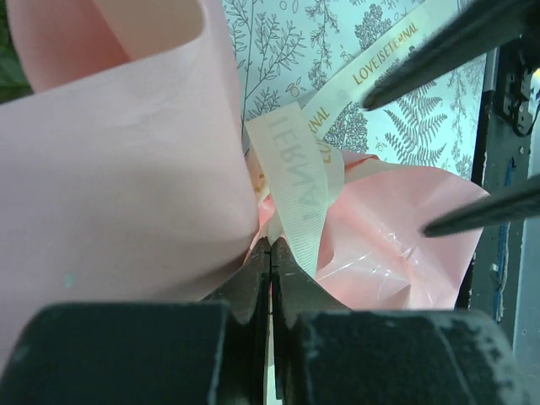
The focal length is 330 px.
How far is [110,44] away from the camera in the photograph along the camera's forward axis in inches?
4.28

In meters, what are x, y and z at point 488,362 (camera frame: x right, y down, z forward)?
(0.020, 0.015, 0.030)

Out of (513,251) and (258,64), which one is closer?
(258,64)

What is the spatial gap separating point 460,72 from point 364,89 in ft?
0.533

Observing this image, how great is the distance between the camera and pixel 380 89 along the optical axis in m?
0.123

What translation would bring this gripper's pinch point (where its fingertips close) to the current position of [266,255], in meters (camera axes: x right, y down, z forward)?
(-0.001, -0.001, -0.029)

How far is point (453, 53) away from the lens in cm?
11.2

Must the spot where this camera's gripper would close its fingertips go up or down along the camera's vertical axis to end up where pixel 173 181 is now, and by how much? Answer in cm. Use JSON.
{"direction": "up", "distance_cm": 2.6}

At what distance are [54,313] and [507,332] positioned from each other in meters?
0.524

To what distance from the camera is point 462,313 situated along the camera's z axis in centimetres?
3.3

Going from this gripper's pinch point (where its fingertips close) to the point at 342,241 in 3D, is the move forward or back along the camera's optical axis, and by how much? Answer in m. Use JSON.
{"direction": "forward", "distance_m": 0.044}

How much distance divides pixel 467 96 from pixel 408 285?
0.914 feet

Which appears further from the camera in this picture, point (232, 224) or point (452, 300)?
point (452, 300)

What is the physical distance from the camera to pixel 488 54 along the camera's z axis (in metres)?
0.404

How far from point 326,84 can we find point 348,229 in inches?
4.94

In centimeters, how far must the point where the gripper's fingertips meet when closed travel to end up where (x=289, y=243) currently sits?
1.9

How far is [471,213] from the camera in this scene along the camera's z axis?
0.113 m

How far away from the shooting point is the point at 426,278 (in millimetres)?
220

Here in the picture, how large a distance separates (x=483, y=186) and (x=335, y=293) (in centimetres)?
30.2

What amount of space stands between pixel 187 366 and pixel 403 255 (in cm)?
20.4

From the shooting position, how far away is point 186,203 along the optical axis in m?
0.106

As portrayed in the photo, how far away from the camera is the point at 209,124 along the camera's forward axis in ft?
0.324

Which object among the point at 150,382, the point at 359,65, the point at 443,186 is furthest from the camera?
the point at 359,65

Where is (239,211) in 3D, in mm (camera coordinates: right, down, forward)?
(-13, 3, 119)

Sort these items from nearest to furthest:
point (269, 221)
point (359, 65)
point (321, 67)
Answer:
point (269, 221), point (321, 67), point (359, 65)

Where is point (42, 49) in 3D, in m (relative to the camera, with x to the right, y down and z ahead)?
(-0.073, -0.048, 0.102)

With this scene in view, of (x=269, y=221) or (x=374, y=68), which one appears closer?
(x=269, y=221)
